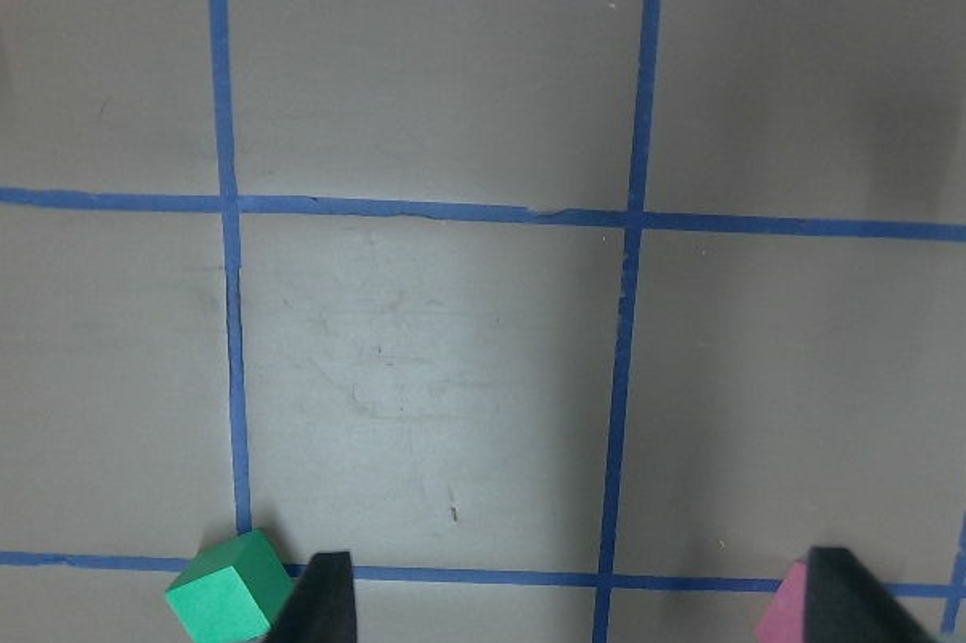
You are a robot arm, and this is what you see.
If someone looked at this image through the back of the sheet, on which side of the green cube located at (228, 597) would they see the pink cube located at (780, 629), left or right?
Left.
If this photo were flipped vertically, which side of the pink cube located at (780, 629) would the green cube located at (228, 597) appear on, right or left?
Left.
